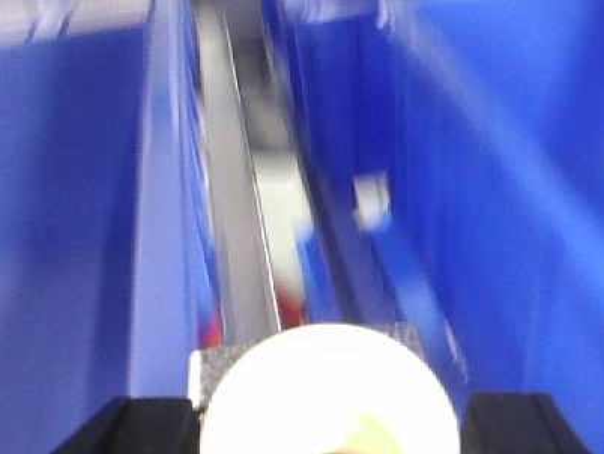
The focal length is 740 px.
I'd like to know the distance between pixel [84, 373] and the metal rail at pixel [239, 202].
18.3 cm.
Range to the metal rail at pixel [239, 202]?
57.2 cm.
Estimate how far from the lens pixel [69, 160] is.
51.7 cm.
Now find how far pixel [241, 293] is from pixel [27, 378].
13.8 cm.
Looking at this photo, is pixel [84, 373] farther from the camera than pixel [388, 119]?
No.
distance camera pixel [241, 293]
48.8 cm.
